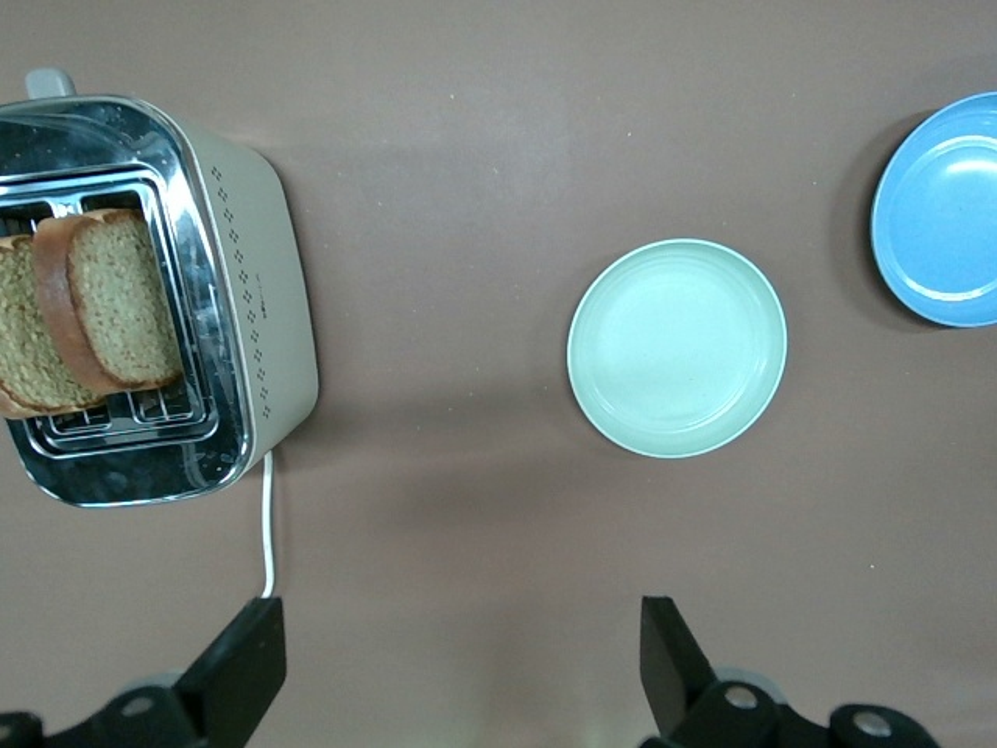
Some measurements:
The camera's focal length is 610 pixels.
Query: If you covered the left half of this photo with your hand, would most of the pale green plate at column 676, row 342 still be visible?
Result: yes
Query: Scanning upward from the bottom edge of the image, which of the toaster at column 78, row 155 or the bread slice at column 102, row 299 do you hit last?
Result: the toaster
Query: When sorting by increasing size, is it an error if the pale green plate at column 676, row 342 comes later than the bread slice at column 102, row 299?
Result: no
